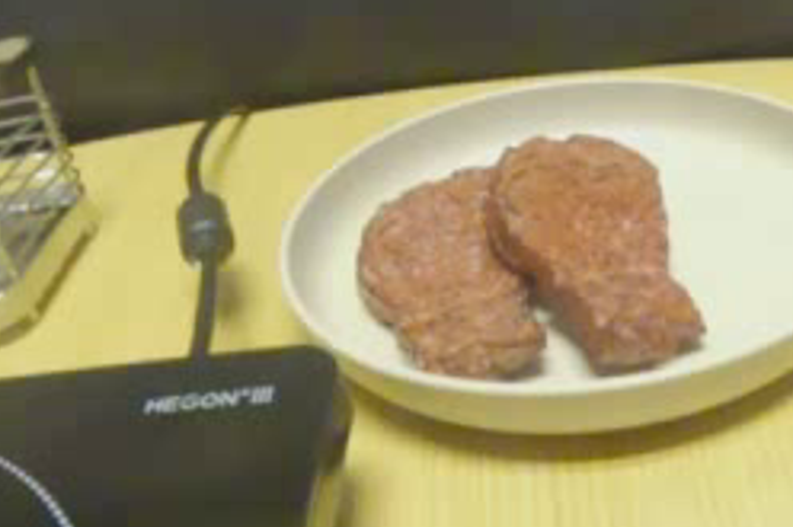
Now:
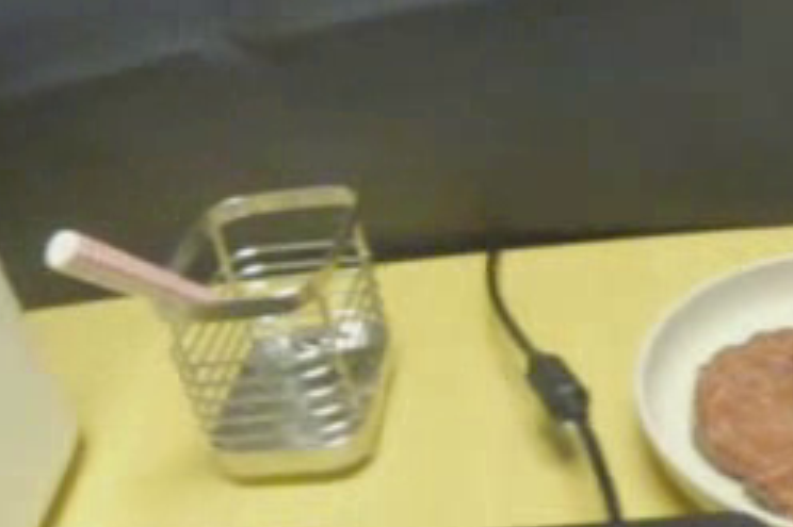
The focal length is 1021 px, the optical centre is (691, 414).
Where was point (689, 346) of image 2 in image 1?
[378, 183]
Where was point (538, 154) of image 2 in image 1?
[276, 11]
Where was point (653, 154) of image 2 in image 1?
[401, 5]
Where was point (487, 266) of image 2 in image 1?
[221, 127]
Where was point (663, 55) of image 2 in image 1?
out of view
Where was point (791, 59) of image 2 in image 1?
out of view
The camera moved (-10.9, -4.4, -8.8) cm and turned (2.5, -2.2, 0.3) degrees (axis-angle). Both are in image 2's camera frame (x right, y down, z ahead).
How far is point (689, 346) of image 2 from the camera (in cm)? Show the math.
Same point in image 1: (378, 183)
Lens distortion: too large to triangulate
Depth ≈ 49.0 cm
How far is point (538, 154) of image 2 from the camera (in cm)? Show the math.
Same point in image 1: (276, 11)
Lens distortion: too large to triangulate
Depth ≈ 56.1 cm
